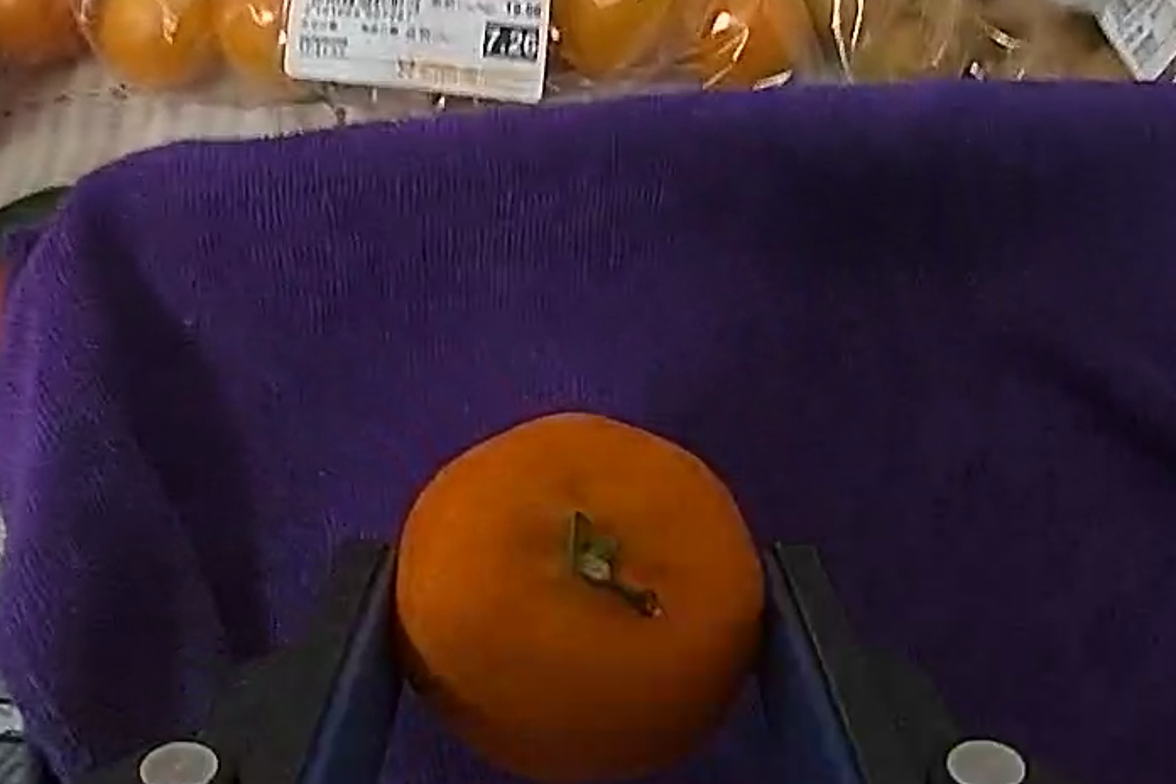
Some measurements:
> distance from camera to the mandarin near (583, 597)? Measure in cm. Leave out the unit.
10.1
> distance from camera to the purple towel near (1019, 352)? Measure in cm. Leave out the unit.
19.2
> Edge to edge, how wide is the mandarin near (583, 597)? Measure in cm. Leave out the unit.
3.9
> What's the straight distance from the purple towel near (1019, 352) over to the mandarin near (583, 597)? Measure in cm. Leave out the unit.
12.7
